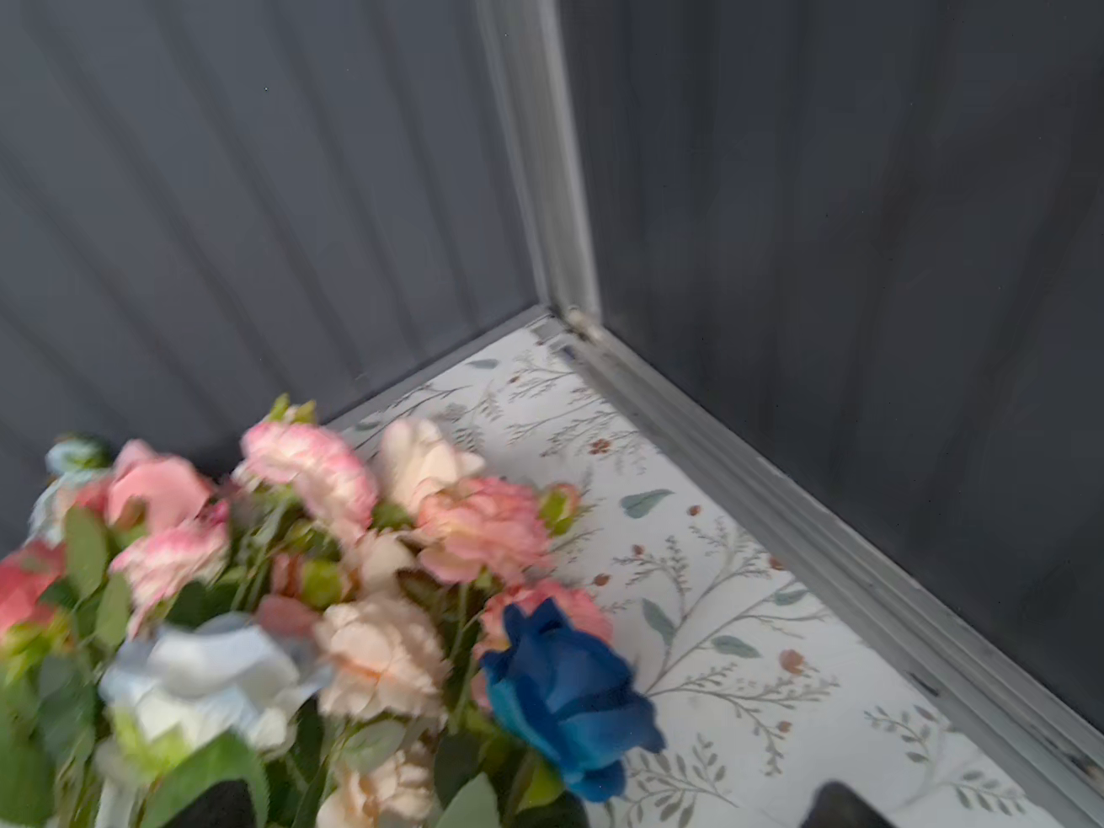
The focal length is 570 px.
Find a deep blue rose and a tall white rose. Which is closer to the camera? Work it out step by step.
Deep blue rose: pixel (568, 702), depth ~ 19.9 cm
Tall white rose: pixel (421, 464), depth ~ 35.1 cm
Compare the depths: 19.9 < 35.1
Closer: deep blue rose
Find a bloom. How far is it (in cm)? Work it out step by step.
Location: (477, 520)
Endpoints: (415, 531), (546, 531)
Span in the image = 546 - 415 = 131 px
True span ~ 6.6 cm
Distance = focal length * true span / span in the image = 570 * 6.6 / 131 = 28.7 cm
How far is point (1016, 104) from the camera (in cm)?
17.7
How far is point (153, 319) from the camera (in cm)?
39.2
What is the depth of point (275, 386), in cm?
46.2
